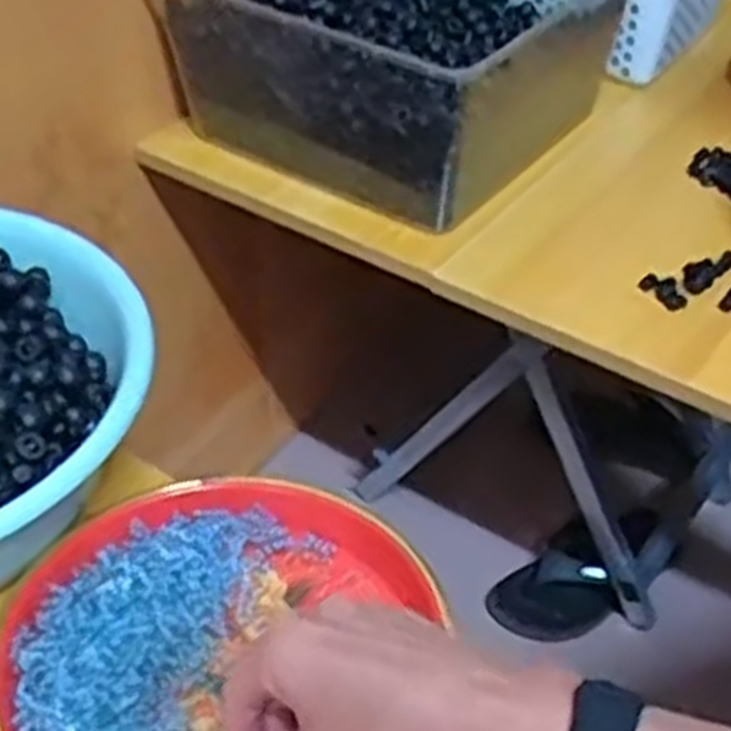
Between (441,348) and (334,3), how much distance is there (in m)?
0.316

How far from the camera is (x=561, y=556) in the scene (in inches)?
45.75

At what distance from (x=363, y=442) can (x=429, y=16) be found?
474mm

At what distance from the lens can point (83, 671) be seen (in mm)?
524

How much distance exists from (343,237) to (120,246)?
20.7 cm

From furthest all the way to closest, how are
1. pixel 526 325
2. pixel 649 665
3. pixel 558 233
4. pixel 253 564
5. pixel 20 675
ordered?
pixel 649 665, pixel 558 233, pixel 526 325, pixel 253 564, pixel 20 675

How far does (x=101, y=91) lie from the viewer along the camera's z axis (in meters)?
0.868

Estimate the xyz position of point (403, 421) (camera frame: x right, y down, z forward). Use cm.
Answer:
(4.0, 5.9, 118.3)

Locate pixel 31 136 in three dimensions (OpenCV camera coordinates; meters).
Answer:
(-0.236, -0.161, 0.822)

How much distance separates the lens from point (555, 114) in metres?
0.955

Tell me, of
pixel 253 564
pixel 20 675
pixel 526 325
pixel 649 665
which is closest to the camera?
pixel 20 675

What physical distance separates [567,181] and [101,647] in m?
0.555

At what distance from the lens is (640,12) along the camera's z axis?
37.27 inches

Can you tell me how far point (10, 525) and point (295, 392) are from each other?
2.253 ft

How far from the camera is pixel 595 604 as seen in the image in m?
1.155

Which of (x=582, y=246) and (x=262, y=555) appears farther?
(x=582, y=246)

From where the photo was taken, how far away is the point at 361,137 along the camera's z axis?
0.830 meters

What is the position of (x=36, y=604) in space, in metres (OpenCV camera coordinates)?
(-0.163, 0.119, 0.561)

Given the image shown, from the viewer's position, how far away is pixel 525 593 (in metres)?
1.174

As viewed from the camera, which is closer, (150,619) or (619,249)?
(150,619)

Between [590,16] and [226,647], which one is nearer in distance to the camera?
[226,647]

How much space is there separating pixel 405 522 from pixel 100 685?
2.528 feet

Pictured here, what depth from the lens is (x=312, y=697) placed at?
436 millimetres
